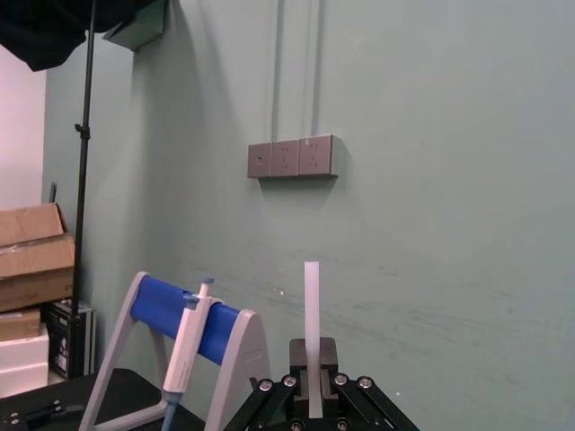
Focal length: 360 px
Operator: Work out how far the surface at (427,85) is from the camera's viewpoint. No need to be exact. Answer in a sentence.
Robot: Seen from the camera, the surface at (427,85) lies at a depth of 0.66m.
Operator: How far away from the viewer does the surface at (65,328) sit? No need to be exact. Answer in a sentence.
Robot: The range from the camera to the surface at (65,328) is 1.52m.
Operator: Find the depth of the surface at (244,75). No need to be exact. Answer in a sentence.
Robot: The range from the camera to the surface at (244,75) is 0.99m.
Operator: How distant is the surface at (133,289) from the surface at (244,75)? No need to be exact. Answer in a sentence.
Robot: From the surface at (244,75) to the surface at (133,289) it is 0.67m.
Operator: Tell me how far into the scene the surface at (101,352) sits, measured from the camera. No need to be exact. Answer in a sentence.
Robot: The depth of the surface at (101,352) is 1.59m.
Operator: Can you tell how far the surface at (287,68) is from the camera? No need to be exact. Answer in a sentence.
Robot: Looking through the camera, the surface at (287,68) is about 0.89m away.
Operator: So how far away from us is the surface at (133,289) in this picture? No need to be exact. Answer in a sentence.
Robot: The surface at (133,289) is at a depth of 0.60m.
